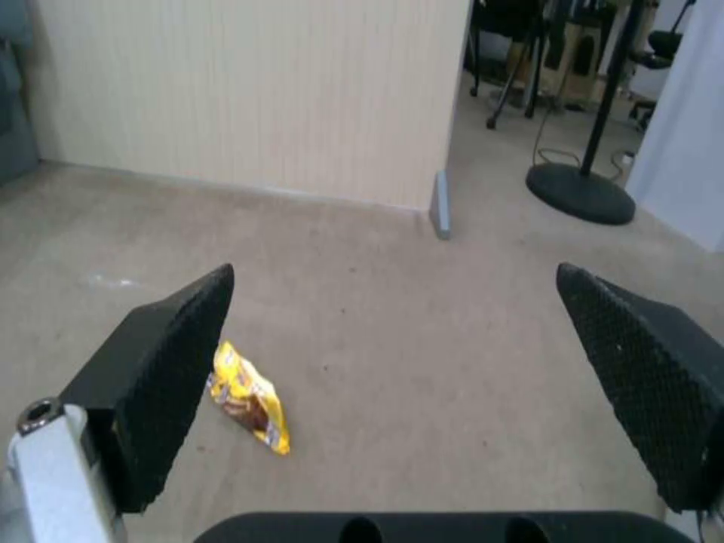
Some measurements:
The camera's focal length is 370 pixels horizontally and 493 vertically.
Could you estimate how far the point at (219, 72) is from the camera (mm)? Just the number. 1076
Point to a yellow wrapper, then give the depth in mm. (250, 397), 616 mm
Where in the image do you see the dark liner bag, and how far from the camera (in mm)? not in this picture
